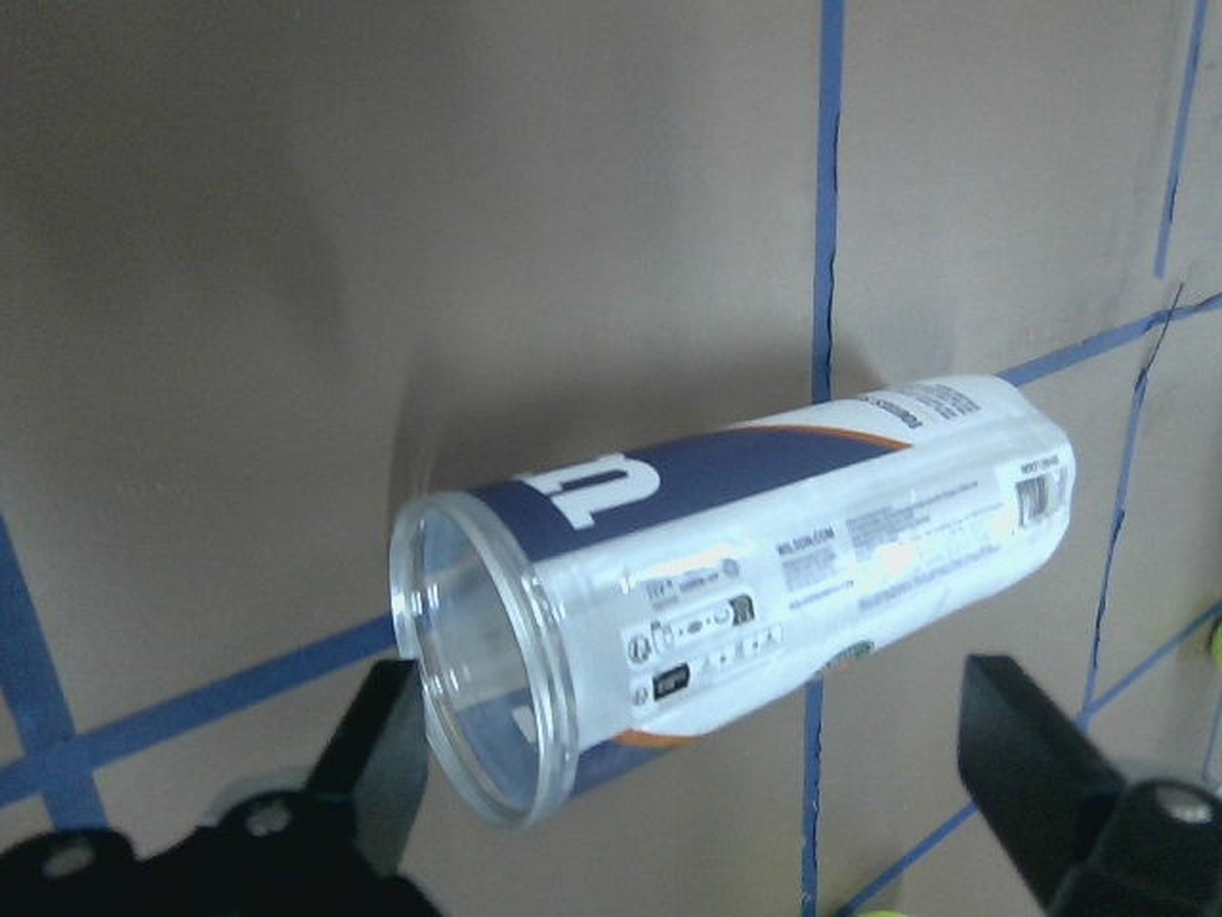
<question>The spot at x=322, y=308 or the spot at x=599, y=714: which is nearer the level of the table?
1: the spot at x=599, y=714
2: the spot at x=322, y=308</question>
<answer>2: the spot at x=322, y=308</answer>
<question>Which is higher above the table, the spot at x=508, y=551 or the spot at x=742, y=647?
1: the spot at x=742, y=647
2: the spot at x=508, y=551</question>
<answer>1: the spot at x=742, y=647</answer>
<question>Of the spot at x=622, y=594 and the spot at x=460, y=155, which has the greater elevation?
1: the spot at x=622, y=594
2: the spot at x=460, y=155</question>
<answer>1: the spot at x=622, y=594</answer>
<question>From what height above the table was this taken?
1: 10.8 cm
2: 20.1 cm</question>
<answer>2: 20.1 cm</answer>
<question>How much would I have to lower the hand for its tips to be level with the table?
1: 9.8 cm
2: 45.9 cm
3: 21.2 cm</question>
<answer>1: 9.8 cm</answer>
